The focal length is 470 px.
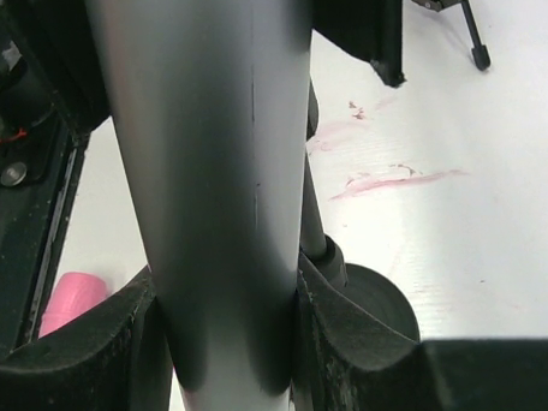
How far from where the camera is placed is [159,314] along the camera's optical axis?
0.348 feet

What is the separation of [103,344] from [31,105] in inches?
19.39

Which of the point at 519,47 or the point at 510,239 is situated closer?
the point at 510,239

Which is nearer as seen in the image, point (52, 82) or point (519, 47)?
point (52, 82)

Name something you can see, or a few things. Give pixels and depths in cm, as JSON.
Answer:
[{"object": "white table", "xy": [394, 177], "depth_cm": 40.4}]

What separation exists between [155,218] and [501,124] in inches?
15.54

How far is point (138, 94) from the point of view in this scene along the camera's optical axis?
75 millimetres

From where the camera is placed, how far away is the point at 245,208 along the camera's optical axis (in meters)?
0.087

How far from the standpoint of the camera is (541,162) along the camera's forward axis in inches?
15.17

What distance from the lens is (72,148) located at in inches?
19.71

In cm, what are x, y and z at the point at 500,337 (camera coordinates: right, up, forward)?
(15.3, -8.9, 32.5)

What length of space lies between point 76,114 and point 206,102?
2.7cm

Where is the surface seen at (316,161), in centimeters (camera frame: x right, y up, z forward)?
(3.8, 4.0, 42.7)

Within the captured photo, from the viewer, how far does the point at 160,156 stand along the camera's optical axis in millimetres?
80

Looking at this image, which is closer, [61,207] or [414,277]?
[414,277]

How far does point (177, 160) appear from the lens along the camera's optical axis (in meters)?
0.080

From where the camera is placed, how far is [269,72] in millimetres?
75

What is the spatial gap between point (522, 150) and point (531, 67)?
96 millimetres
